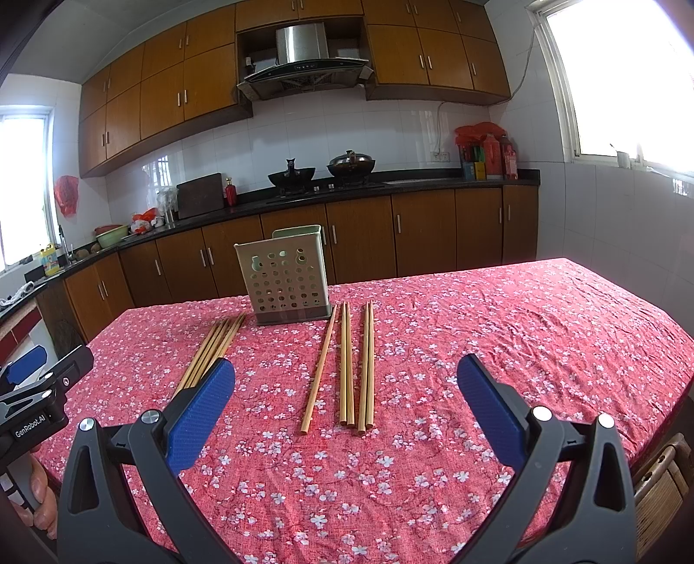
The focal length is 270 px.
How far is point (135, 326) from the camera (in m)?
0.467
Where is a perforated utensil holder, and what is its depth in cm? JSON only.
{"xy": [283, 269], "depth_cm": 40.1}
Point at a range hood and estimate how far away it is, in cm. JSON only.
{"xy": [307, 67], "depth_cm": 126.1}
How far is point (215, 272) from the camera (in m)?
1.532
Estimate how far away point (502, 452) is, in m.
0.063
